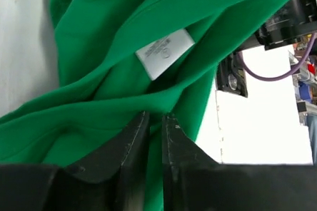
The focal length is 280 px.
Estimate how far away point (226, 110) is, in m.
0.451
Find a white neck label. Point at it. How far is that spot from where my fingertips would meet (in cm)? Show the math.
Where the fingertips would meet: at (154, 117), depth: about 14.9 cm
White neck label: at (166, 53), depth: about 13.7 cm
Forward = object depth - fingertip depth = 13.7 - 14.9 = -1.2 cm
Right of the fingertips: about 0.6 cm
Down from the fingertips: about -3.3 cm
Straight-line distance = sqrt(forward^2 + right^2 + down^2) = sqrt((-1.2)^2 + 0.6^2 + (-3.3)^2) = 3.6 cm
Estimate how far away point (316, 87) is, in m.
1.000
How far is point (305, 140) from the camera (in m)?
0.849
